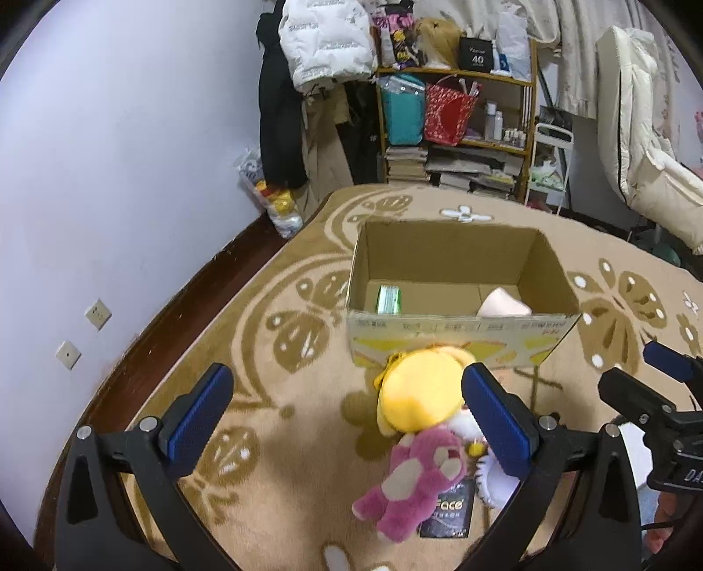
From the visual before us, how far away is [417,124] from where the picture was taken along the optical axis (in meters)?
0.979

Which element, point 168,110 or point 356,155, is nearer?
point 168,110

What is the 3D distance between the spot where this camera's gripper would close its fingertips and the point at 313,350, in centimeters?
22.4

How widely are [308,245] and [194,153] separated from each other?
0.806 m

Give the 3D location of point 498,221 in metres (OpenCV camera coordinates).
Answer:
(0.323, -0.140, 0.506)

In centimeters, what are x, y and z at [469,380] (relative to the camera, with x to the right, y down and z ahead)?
(5.0, 3.9, 10.0)

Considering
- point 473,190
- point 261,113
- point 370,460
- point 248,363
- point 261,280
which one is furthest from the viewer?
point 473,190

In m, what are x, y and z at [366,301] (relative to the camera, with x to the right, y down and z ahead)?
(0.026, 0.021, 0.379)

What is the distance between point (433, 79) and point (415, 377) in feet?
3.919

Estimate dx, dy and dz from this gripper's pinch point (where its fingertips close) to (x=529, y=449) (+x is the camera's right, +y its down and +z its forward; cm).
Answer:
(5.2, 1.1, -7.7)

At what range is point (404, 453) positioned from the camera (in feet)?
0.692

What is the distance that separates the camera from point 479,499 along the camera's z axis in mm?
185

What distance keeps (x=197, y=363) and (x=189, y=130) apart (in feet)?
3.188

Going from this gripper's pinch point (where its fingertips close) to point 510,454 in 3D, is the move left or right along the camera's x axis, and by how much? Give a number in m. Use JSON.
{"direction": "right", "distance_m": 0.051}

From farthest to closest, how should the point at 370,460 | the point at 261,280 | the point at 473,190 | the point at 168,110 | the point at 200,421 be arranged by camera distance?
the point at 473,190 → the point at 168,110 → the point at 261,280 → the point at 370,460 → the point at 200,421

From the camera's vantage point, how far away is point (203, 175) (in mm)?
970

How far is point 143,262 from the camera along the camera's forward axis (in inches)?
32.79

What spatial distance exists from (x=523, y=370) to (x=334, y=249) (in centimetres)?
37.9

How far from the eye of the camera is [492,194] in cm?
112.8

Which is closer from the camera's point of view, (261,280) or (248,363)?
(248,363)

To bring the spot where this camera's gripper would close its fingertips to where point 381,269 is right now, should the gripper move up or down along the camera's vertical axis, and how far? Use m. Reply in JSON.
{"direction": "up", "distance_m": 0.059}

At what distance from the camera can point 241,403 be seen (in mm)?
301

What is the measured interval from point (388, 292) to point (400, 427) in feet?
0.499

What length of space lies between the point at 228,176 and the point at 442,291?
3.629ft

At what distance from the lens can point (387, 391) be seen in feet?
0.820

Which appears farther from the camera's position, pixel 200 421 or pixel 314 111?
pixel 314 111

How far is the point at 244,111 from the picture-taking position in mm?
1005
